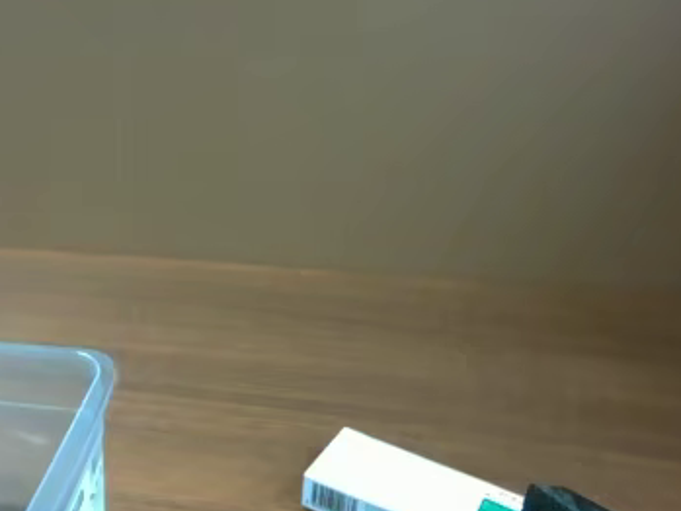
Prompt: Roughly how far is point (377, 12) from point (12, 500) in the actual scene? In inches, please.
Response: 18.1 inches

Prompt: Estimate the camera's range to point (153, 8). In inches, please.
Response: 21.3 inches

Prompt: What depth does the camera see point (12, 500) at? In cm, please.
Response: 31.3 centimetres

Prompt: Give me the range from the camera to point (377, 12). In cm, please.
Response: 54.9 centimetres

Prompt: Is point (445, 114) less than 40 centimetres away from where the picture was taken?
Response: no

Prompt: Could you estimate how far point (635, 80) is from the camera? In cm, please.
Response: 58.0 centimetres

